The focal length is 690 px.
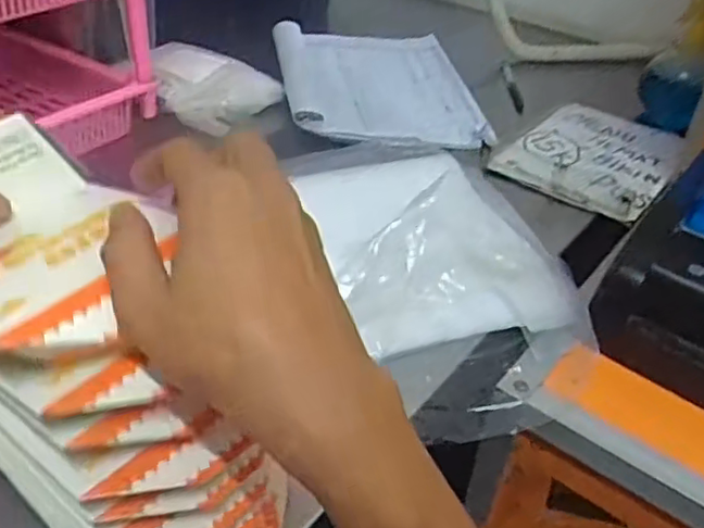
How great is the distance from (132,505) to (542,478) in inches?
11.80

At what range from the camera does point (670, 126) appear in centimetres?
70.5

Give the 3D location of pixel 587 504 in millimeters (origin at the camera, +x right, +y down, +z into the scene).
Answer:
(158, 162, 461)

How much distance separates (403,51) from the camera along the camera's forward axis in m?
0.875

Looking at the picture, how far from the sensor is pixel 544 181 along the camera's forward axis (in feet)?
2.086

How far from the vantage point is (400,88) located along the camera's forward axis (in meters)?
0.785

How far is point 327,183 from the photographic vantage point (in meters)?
0.675

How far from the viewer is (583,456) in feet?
1.421

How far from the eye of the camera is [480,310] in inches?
18.92

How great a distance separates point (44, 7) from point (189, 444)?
426 millimetres

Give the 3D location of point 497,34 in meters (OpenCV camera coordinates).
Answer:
(0.182, -0.288, 0.859)

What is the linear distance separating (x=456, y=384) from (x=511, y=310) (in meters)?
0.073

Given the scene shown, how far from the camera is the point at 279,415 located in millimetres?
223

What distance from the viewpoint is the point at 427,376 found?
44.5 cm

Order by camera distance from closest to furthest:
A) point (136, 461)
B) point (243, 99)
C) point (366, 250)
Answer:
point (136, 461) < point (366, 250) < point (243, 99)

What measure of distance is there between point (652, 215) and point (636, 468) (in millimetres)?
223

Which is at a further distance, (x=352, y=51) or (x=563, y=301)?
(x=352, y=51)

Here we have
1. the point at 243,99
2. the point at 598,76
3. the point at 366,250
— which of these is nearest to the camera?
the point at 366,250

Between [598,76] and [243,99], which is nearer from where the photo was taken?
[243,99]

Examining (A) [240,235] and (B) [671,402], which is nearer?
(A) [240,235]

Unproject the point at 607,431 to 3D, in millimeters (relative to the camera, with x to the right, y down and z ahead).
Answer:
(156, 103, 419)

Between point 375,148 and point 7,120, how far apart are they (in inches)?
14.18

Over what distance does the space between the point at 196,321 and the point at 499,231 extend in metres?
0.326
